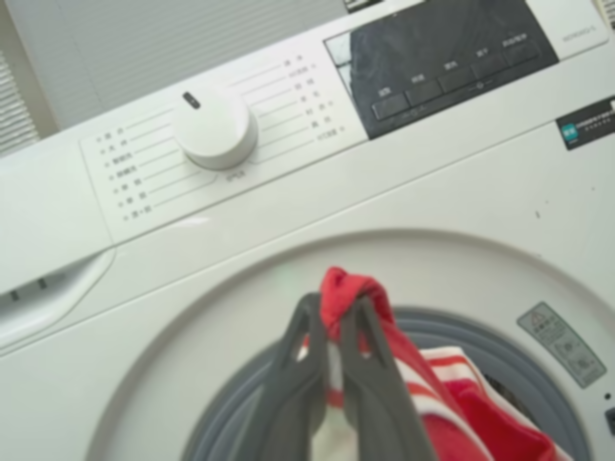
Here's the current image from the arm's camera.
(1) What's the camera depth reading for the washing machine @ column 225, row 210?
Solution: about 28.2 cm
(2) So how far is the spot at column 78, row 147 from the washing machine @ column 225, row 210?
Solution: about 10.5 cm
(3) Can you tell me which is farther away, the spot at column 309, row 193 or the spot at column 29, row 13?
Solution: the spot at column 29, row 13
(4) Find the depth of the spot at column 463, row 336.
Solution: about 29.4 cm
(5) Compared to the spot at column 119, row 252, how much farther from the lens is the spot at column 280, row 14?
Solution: about 64.4 cm
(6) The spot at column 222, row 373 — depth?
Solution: about 29.3 cm
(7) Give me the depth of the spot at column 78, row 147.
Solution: about 28.9 cm
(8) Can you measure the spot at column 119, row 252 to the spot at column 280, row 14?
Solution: about 80.8 cm
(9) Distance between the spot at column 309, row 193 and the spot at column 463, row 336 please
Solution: about 14.9 cm
